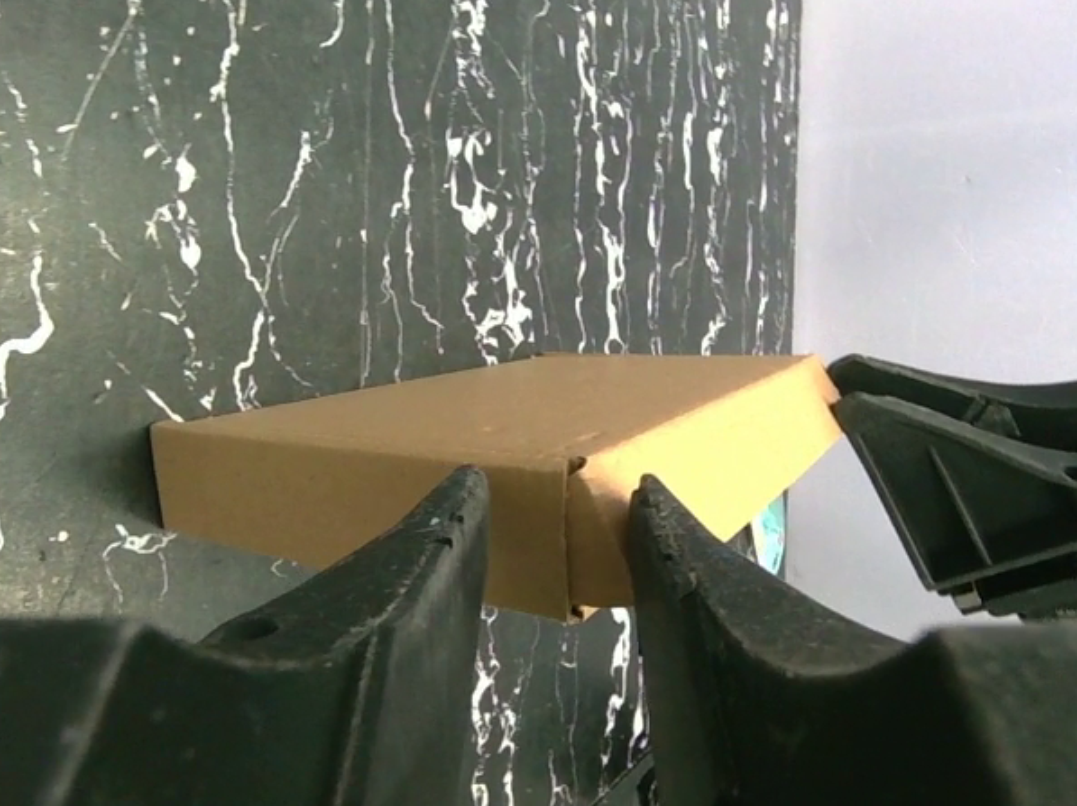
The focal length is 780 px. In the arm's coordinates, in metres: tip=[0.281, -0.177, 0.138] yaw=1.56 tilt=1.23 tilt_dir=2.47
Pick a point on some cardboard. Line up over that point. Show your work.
Cardboard: pixel (289, 480)
Spot straight below the gripper: (258, 455)
Error right in the image: about -0.004 m
Error up in the image: about -0.004 m
Image right, in the arm's axes = (cos(yaw), sin(yaw)) = (cos(1.56), sin(1.56)) = (0.011, 1.000)
Image up, in the arm's axes = (-sin(yaw), cos(yaw)) = (-1.000, 0.011)
Move = error right * image right + error up * image up = -0.004 * (0.011, 1.000) + (-0.004) * (-1.000, 0.011) = (0.004, -0.004) m
Goal = tip + move = (0.281, -0.177) + (0.004, -0.004) = (0.285, -0.181) m
Length of the move = sqrt(0.004^2 + (-0.004)^2) = 0.006 m
Lined up already (within 0.02 m)? 0.006 < 0.02, so yes
